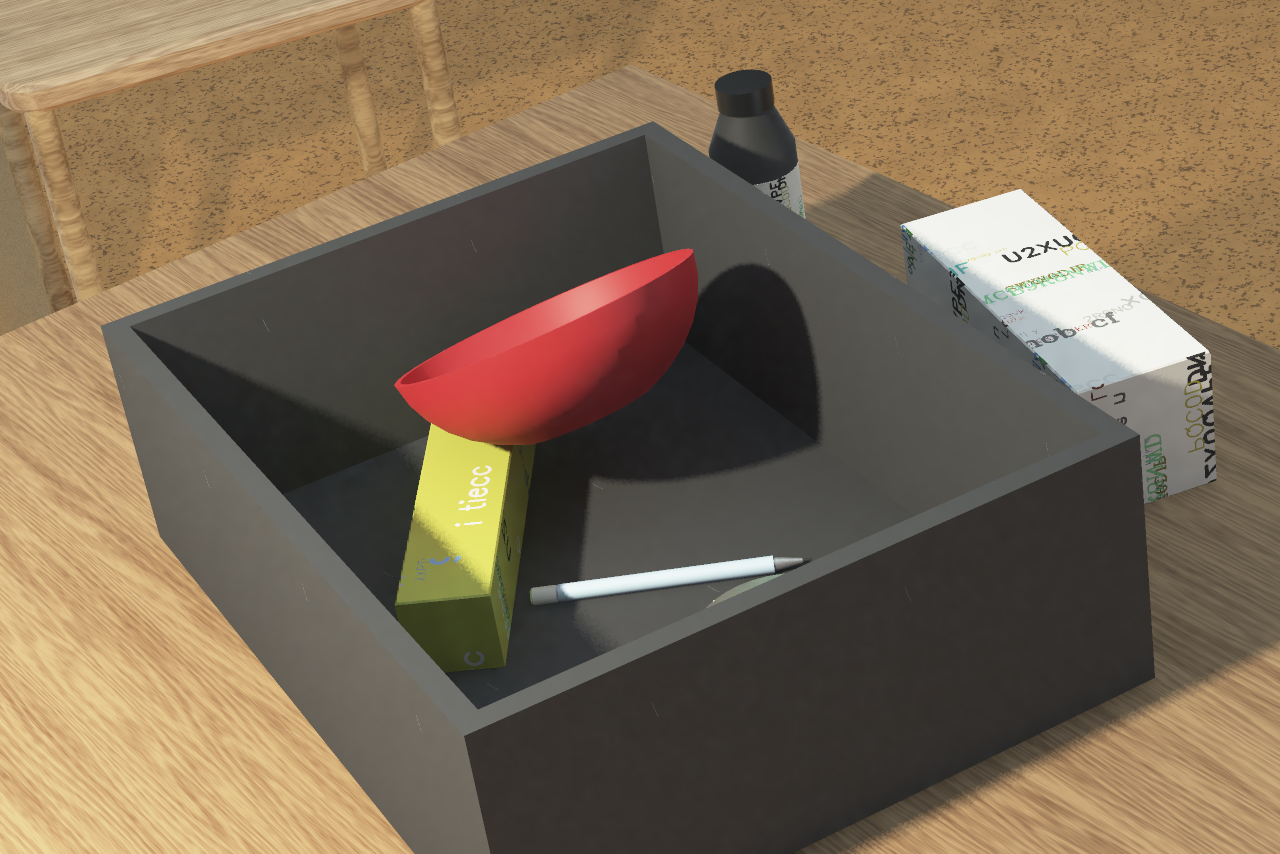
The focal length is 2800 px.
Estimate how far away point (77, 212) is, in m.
2.661
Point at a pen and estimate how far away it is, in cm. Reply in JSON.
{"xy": [662, 579], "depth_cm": 126.5}
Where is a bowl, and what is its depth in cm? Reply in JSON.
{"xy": [562, 359], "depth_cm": 123.0}
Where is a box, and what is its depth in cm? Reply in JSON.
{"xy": [1073, 326], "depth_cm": 128.6}
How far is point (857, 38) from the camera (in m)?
3.532
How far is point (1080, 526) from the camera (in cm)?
110.9
